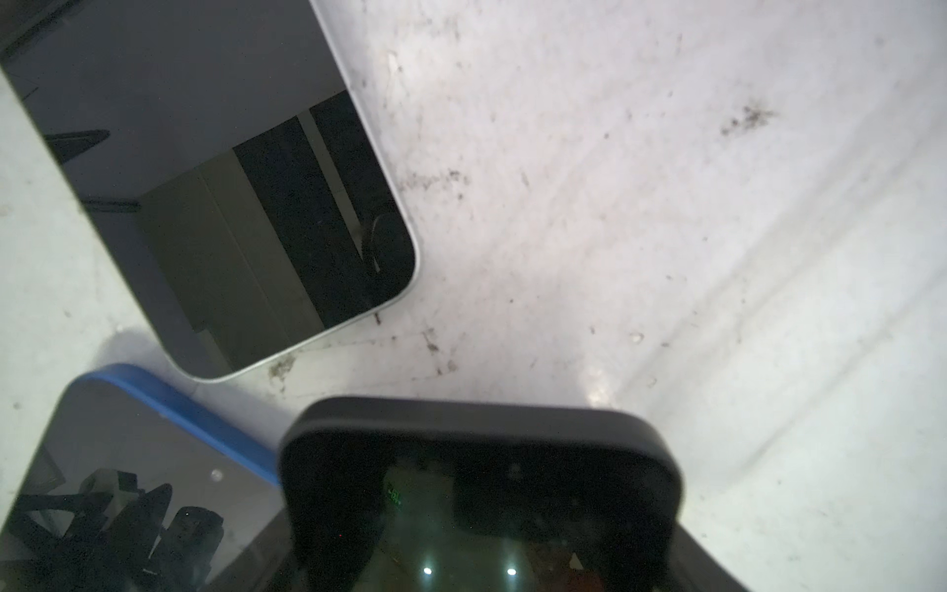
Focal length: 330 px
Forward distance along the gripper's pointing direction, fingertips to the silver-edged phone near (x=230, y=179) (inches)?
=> 0.9 in
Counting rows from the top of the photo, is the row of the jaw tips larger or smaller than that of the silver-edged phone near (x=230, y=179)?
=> larger
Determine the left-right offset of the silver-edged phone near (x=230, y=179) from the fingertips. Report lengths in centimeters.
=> left by 6.0 cm
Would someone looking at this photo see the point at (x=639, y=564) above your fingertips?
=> no
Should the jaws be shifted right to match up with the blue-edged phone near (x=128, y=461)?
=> no
